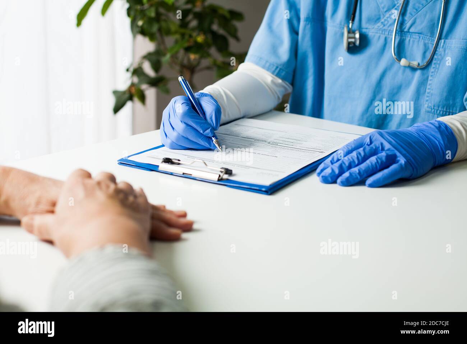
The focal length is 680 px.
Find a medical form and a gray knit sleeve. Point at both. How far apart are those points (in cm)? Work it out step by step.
Medical form: at (259, 150), depth ~ 99.7 cm
Gray knit sleeve: at (114, 283), depth ~ 64.2 cm
Offset across the image ~ 20.2 cm
Depth offset = 99.7 - 64.2 = 35.5 cm
Total distance = sqrt(offset across the image**2 + depth offset**2) = sqrt(20.2**2 + 35.5**2) = 40.8 cm
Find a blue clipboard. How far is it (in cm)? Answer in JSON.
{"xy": [229, 182], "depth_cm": 88.6}
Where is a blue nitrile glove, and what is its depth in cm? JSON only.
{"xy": [390, 155], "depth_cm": 94.5}
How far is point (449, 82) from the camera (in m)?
1.20
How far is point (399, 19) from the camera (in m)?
1.23
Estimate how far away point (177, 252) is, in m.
0.75
